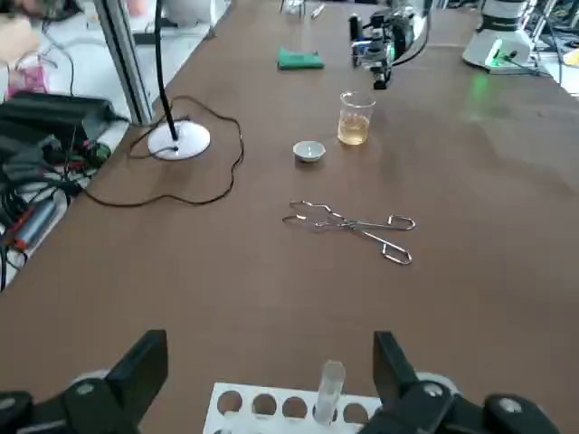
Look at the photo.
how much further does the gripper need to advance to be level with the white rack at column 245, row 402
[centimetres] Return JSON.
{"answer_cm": 15.4}
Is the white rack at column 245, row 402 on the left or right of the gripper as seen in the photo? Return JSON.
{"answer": "left"}
